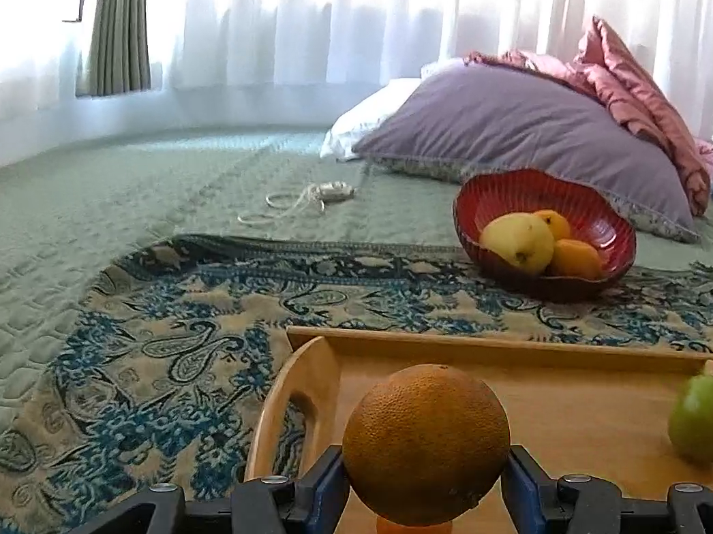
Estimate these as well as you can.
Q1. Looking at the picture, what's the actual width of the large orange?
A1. 1.6 in.

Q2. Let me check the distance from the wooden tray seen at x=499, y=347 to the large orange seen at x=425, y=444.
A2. 10.1 in.

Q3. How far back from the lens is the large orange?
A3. 4.9 in.

